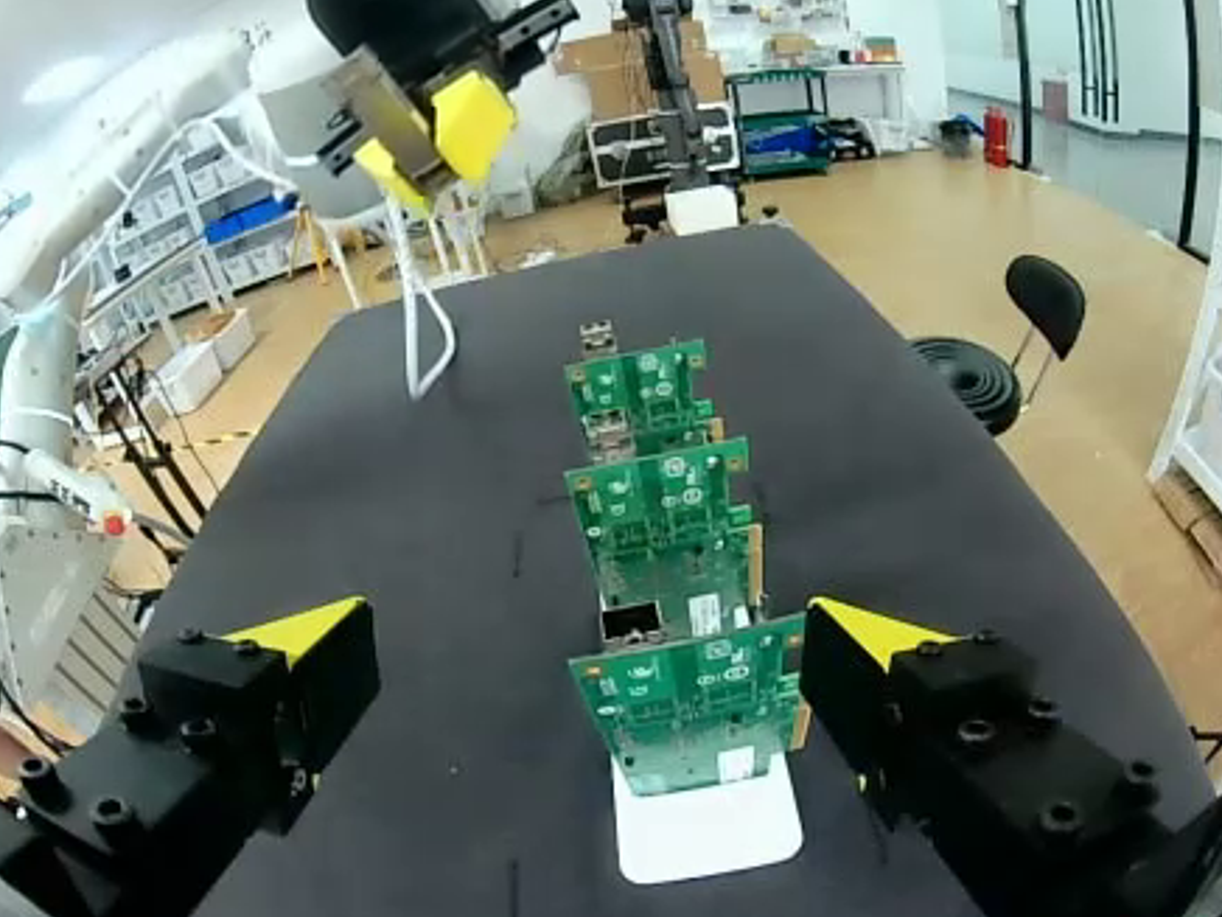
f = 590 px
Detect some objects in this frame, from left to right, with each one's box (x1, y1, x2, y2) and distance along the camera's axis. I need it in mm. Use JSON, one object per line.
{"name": "white storage bin", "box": [157, 342, 221, 415], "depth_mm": 2554}
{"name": "white storage bin", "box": [210, 308, 255, 370], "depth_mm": 2942}
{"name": "cardboard box", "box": [555, 17, 709, 76], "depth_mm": 3268}
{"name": "green circuit board", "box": [563, 342, 720, 460], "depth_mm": 280}
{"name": "green circuit board", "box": [566, 437, 751, 564], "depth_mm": 215}
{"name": "green circuit board", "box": [569, 614, 804, 794], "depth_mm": 163}
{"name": "cardboard box", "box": [580, 50, 726, 121], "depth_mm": 3434}
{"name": "black chair", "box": [911, 255, 1085, 435], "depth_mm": 875}
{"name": "red fire extinguisher", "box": [984, 107, 1009, 168], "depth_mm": 3112}

